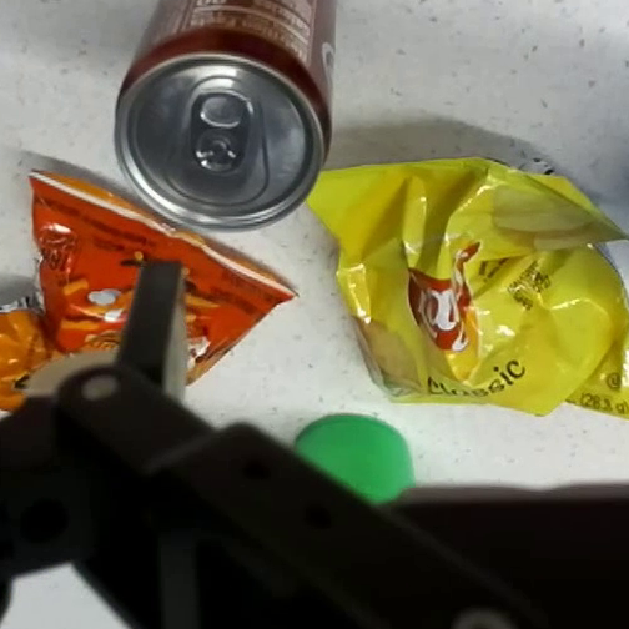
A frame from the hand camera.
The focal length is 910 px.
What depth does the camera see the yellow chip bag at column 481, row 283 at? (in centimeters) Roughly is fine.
I'd say 35 cm.
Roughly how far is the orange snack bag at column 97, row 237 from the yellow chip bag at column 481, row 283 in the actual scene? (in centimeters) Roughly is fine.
Best guess: 15 cm.
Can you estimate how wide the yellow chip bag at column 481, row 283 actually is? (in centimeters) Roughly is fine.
Approximately 11 cm.
